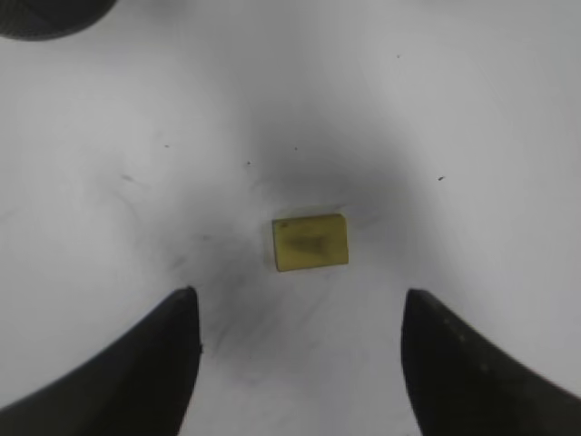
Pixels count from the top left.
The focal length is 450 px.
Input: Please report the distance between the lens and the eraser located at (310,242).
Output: 19.2 cm
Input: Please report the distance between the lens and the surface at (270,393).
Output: 21.2 cm
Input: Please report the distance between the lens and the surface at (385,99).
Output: 20.1 cm
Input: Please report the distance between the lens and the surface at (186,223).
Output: 19.5 cm
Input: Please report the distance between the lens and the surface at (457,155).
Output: 21.0 cm
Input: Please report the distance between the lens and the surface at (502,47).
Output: 20.7 cm
